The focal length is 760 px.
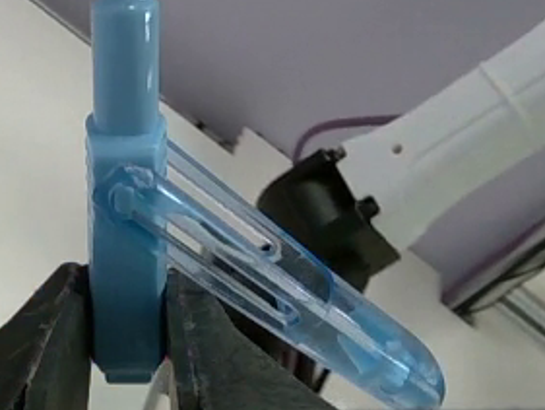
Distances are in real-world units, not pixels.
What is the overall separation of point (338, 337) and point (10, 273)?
0.360 metres

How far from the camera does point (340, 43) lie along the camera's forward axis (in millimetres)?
757

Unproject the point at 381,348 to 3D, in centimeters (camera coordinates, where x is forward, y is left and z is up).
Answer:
(14.2, -1.9, -2.6)

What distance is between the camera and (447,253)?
0.857 metres

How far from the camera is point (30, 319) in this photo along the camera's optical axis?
0.105 metres

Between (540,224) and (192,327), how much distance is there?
0.755 metres

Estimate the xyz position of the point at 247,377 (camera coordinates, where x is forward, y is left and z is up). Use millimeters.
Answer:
(90, 3, -20)

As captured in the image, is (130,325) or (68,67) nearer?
(130,325)

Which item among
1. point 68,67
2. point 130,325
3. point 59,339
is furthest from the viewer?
point 68,67

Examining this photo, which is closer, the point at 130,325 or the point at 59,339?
the point at 59,339

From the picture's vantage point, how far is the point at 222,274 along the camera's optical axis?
126mm

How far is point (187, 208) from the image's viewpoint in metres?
0.128

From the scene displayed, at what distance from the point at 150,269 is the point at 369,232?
34.4 centimetres

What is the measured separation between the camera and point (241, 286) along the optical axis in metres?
0.128

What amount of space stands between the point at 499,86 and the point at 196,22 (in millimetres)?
385

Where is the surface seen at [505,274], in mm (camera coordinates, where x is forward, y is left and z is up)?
(823, -235, -72)

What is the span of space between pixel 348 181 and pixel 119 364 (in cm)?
35.2

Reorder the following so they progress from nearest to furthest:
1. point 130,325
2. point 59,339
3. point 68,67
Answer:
point 59,339 < point 130,325 < point 68,67

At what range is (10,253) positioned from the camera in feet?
1.521

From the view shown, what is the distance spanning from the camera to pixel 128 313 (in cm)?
12.9

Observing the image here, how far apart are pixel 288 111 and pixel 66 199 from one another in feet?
1.048

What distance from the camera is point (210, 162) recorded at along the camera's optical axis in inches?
28.21
